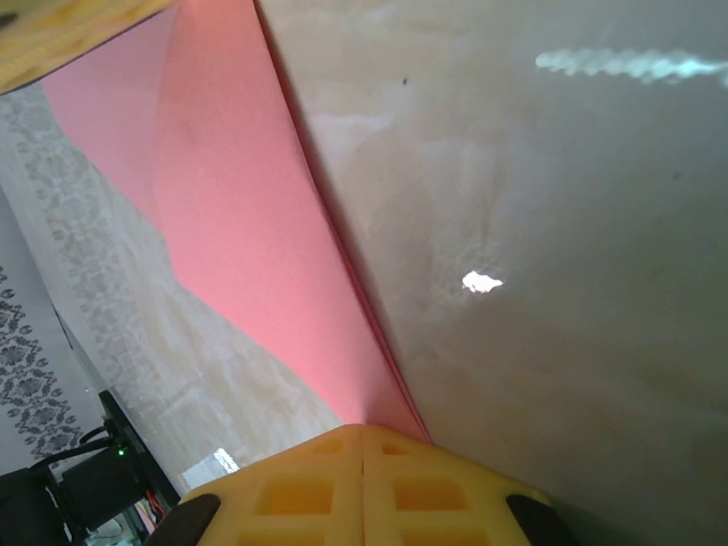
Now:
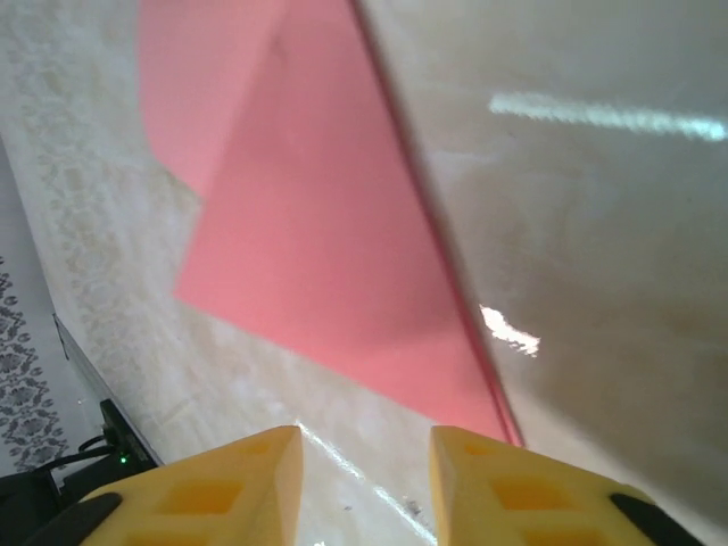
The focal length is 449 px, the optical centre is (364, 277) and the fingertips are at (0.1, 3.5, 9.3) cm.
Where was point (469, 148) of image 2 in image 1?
[355, 107]
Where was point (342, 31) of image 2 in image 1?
out of view
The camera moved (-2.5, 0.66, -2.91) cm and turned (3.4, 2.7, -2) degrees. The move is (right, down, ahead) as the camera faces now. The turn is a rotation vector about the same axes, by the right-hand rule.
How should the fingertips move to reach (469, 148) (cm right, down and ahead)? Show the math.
Same point in image 1: (355, 107)
Lens distortion: small
Corrected for the turn = (355, 107) rotated by (-3.4, -2.7, 2) degrees = (340, 136)
Disparity in x = 340 - 469 = -129 px
Pixels from centre = 340 - 364 = -24 px
Depth = (focal length * move right - pixels from centre * move ahead) / disparity = (449 * (-2.5) - (-24) * (-2.91)) / (-129) = (-1122.5 - 69.84) / (-129) = -1192.34 / (-129) = 9.2 cm
Right of the camera = (x - centre x) * depth / focal length = (469 - 364) * 9.2 / 449 = 2.2 cm
Down from the camera = (y - centre y) * depth / focal length = (148 - 277) * 9.2 / 449 = -2.6 cm
From the fingertips = (right, down, depth) - fingertips = (2.2, -2.6, 9.2) - (0.1, 3.5, 9.3) = (2.1, -6.1, -0.1) cm
Would the fingertips close on that exact spot? no
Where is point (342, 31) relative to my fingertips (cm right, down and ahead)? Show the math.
Same point in image 1: out of view, so can't triangulate
Estimated depth: about 10.7 cm
Right of the camera = (x - centre x) * depth / focal length = (342 - 364) * 10.7 / 449 = -0.5 cm
Down from the camera = (y - centre y) * depth / focal length = (31 - 277) * 10.7 / 449 = -5.9 cm
From the fingertips = (right, down, depth) - fingertips = (-0.5, -5.9, 10.7) - (0.1, 3.5, 9.3) = (-0.6, -9.4, 1.4) cm
Would the fingertips close on that exact spot? no
